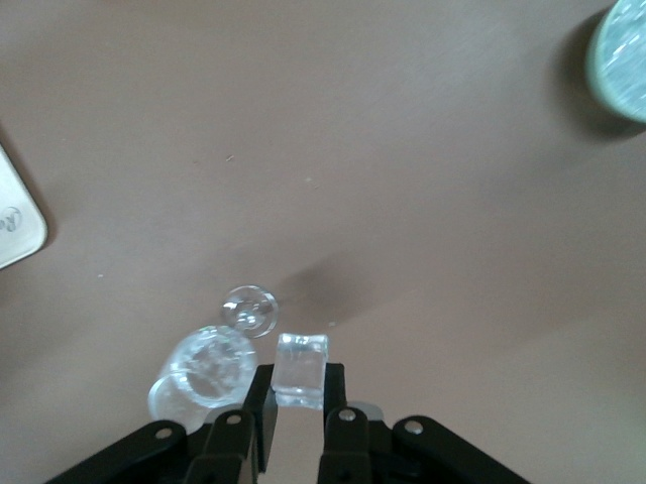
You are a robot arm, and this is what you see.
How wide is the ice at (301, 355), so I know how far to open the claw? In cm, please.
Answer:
approx. 1.9cm
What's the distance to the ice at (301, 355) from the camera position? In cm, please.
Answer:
approx. 15.7cm
